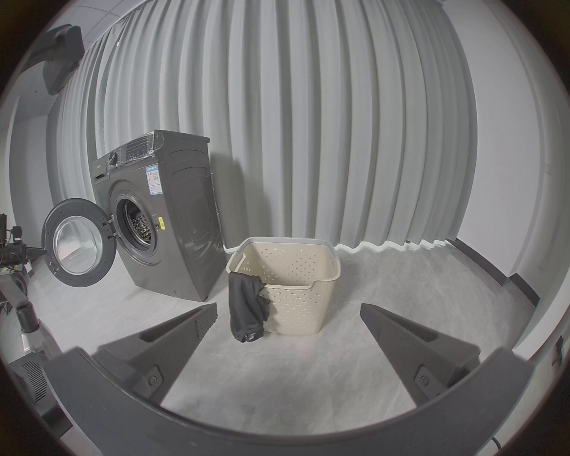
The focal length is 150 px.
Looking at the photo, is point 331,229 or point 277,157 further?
point 331,229

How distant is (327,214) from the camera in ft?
3.600

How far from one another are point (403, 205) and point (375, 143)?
52.7cm

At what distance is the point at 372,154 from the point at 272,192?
73.0 centimetres

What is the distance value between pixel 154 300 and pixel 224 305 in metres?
0.470

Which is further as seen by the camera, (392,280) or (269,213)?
(269,213)

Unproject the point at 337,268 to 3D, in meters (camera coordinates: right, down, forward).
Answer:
(0.172, 0.134, 0.482)

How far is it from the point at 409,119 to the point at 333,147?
23.44 inches

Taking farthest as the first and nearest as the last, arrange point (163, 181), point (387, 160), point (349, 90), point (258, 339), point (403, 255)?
1. point (403, 255)
2. point (387, 160)
3. point (349, 90)
4. point (258, 339)
5. point (163, 181)

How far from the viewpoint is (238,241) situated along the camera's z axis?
1216mm

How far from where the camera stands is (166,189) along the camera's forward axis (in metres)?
0.490

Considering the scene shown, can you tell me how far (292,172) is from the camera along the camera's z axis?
3.312 ft

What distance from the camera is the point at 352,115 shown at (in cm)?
82.4

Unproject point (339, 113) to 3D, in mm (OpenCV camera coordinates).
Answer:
(334, -708, 794)

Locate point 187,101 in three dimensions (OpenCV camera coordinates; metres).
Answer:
(-0.654, -0.841, 0.737)

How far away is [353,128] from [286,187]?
60.8 centimetres

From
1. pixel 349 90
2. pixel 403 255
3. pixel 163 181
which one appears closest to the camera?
pixel 163 181

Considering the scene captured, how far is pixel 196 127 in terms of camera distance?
0.854 metres

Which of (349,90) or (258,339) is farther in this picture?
(349,90)

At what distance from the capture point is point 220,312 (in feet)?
2.280

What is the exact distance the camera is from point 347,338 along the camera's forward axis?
1.811 ft

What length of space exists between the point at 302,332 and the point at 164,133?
978mm

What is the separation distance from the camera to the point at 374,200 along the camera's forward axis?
105.3 cm
